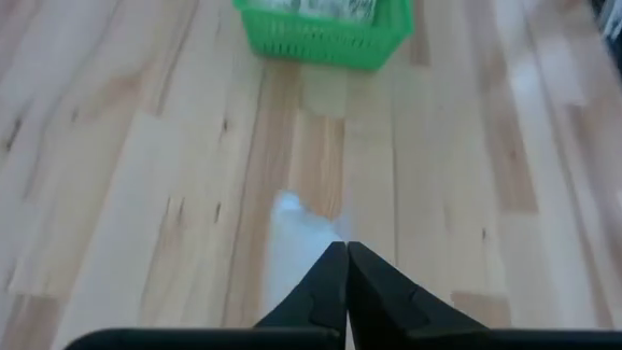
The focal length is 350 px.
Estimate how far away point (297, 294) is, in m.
0.070
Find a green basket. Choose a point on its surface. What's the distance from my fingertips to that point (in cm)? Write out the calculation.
Where the fingertips would meet: at (350, 258), depth ≈ 11.0 cm
Green basket: at (288, 36), depth ≈ 30.3 cm
Forward = object depth - fingertip depth = 30.3 - 11.0 = 19.3 cm
Right of the fingertips ≈ -3.6 cm
Down from the fingertips ≈ -15.9 cm
Distance = √(forward² + right² + down²) = √(19.3² + (-3.6)² + (-15.9)²) = 25.3 cm
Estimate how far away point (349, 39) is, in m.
0.302
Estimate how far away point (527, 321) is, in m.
0.262
